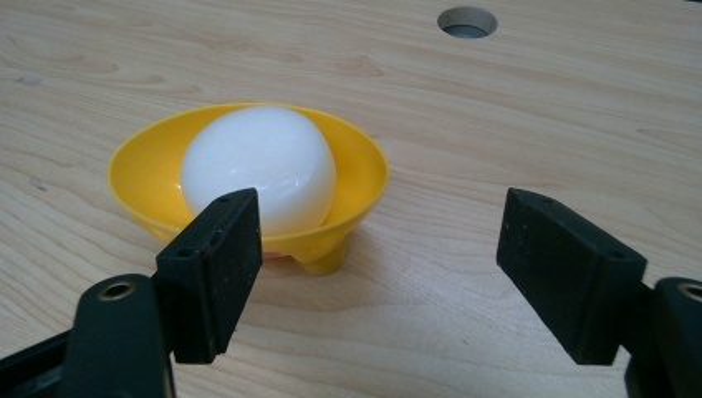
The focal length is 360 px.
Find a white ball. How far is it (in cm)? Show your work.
Position in the image: (259, 150)
Opposite edges: (190, 145), (334, 189)
Size in the image = √((334 - 190)² + (189 - 145)²) = 151 px
Actual size ≈ 6.5 cm
Depth = focal length × actual size / size in the image = 360 × 6.5 / 151 = 15.5 cm
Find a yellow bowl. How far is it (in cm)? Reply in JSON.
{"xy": [144, 165], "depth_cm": 17.3}
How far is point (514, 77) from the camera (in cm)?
26.4
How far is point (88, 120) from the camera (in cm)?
26.5
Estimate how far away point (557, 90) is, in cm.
25.4
